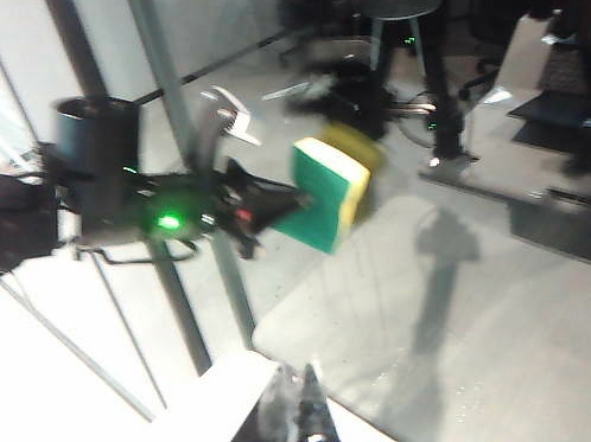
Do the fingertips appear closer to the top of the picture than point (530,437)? Yes.
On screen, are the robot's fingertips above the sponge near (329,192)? No.
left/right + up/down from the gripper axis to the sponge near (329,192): 0.7 in left / 8.3 in down.
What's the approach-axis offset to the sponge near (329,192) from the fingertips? Approx. 13.7 in.
